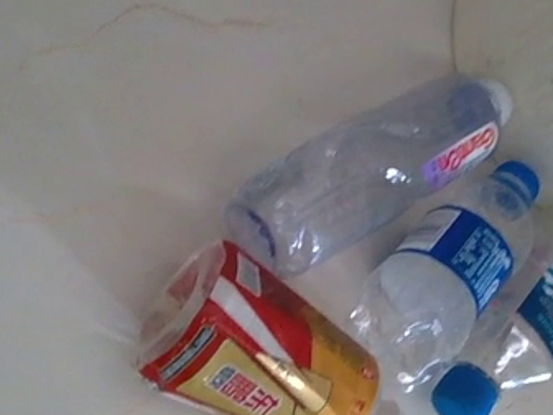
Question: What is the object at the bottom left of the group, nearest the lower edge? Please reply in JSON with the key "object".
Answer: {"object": "red and gold food container"}

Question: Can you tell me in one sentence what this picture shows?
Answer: Several clear plastic bottles and a red and gold printed container lie together on a pale, smooth surface with faint brownish veins.

Question: Which is the far one, the point located at (x=264, y=379) or the blue-labelled bottle located at (x=453, y=267)?
Answer: the blue-labelled bottle

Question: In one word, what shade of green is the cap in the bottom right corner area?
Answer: Blue

